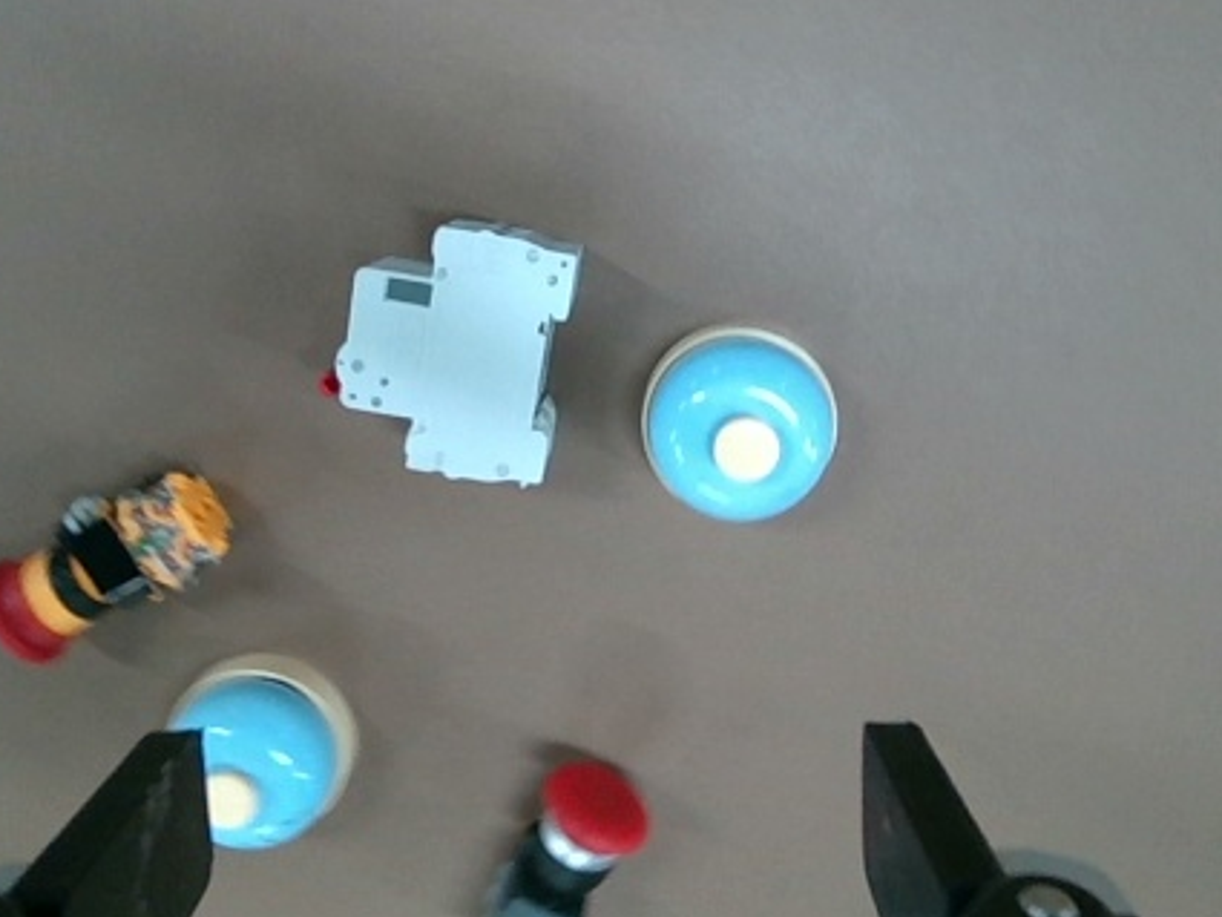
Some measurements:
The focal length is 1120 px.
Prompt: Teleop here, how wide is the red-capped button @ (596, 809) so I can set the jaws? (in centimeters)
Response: 3.4 cm.

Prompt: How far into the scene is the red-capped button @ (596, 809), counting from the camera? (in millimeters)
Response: 374 mm.

